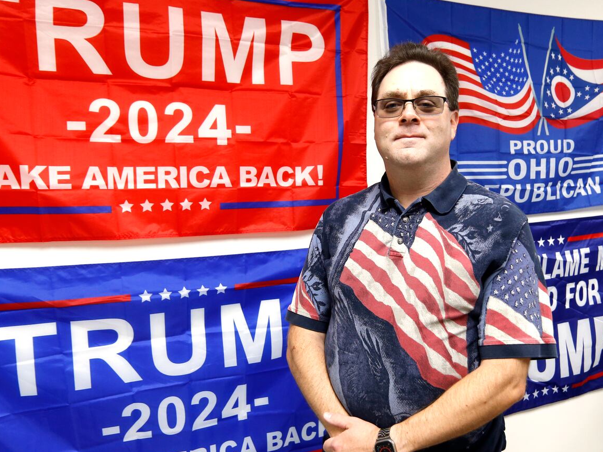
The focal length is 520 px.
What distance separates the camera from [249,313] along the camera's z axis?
1.70m

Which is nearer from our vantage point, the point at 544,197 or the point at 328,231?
the point at 328,231

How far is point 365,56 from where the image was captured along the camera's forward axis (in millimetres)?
1794

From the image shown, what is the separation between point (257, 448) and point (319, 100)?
117 centimetres

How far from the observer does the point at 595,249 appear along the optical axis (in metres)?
2.27

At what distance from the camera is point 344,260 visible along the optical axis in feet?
3.78

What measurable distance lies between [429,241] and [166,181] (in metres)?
0.84

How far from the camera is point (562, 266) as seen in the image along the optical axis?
2.20 m

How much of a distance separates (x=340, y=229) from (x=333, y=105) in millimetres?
681

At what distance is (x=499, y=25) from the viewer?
6.60 feet

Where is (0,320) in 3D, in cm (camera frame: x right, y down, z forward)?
(-81, 26, 143)

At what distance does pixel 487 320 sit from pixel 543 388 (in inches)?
59.7

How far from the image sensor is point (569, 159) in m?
2.17

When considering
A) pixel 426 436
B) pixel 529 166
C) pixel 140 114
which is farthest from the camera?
pixel 529 166

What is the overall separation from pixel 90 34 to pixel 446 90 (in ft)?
3.19

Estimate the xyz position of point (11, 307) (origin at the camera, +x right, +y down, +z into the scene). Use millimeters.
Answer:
(-785, 222, 1438)

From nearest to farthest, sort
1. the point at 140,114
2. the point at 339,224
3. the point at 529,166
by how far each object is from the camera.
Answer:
the point at 339,224 → the point at 140,114 → the point at 529,166

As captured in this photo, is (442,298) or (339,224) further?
(339,224)

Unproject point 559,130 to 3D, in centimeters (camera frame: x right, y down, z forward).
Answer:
(107, -39, 215)

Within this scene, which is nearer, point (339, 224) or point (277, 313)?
point (339, 224)

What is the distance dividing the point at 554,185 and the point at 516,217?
1302 millimetres

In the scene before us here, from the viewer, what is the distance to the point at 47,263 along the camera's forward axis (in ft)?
4.88

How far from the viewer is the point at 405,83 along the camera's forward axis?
1.10 m
